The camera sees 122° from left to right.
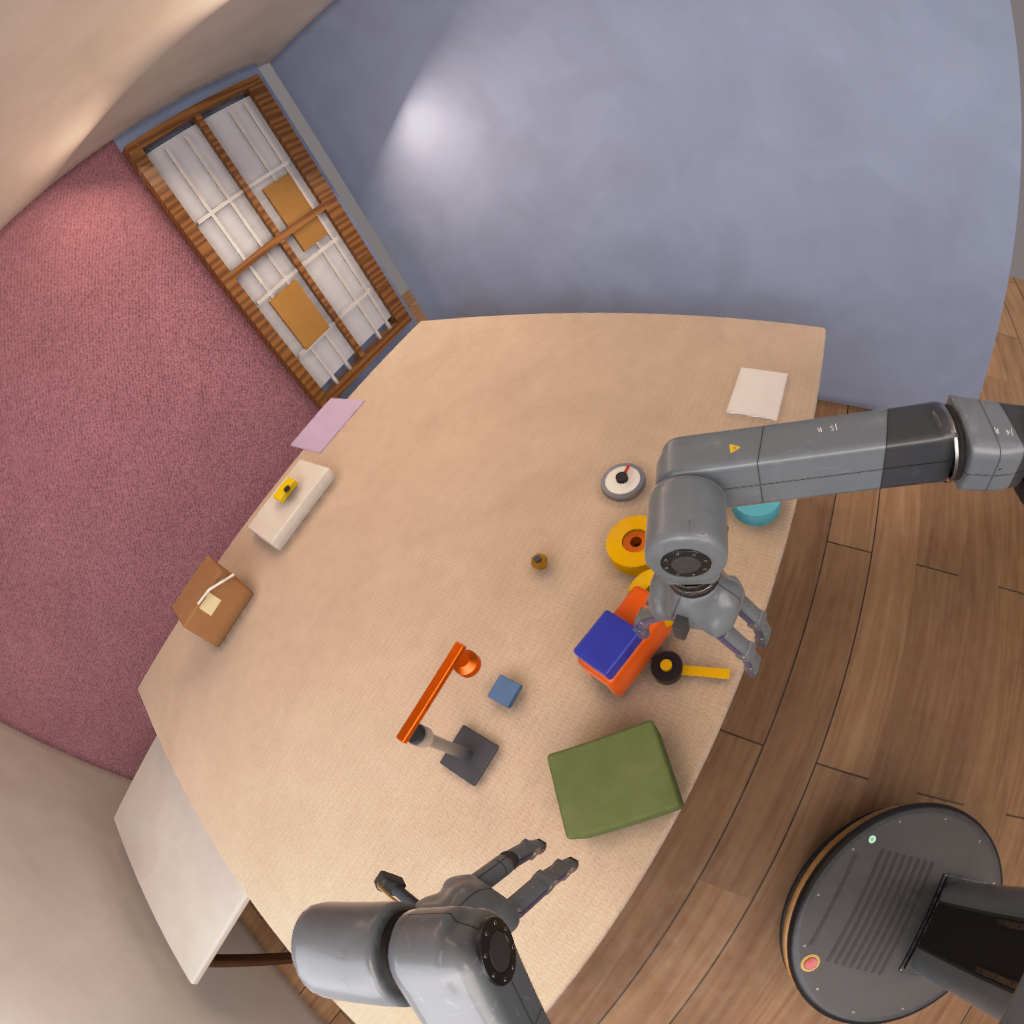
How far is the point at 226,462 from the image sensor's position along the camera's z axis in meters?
1.999

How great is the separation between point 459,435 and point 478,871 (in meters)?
1.195

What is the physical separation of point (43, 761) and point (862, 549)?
3.513m

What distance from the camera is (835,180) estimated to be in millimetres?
1057

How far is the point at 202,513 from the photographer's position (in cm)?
194.8

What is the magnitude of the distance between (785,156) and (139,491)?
2.818 m

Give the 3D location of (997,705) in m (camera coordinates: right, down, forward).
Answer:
(1.512, 0.602, 0.857)

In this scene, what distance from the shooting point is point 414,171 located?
190.3cm

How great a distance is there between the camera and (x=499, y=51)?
121.0cm

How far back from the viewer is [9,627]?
1206mm

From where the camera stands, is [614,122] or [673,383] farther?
[614,122]

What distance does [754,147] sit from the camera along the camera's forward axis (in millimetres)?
1132

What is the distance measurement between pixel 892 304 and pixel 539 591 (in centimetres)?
166.1

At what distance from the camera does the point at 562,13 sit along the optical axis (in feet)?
3.251

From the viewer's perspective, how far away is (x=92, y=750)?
60.55 inches

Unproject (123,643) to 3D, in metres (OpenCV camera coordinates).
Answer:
(-1.825, 0.618, 1.685)

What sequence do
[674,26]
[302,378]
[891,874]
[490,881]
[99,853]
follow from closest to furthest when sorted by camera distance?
[490,881], [891,874], [674,26], [99,853], [302,378]

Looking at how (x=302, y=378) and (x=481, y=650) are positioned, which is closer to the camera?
(x=481, y=650)

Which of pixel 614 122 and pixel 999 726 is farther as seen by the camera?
pixel 614 122

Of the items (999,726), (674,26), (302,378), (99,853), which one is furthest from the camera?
(302,378)

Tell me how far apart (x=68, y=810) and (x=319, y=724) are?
5.277ft

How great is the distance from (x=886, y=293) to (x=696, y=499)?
1.666 m

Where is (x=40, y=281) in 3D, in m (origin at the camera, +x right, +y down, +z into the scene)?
(-1.862, -0.910, 1.080)
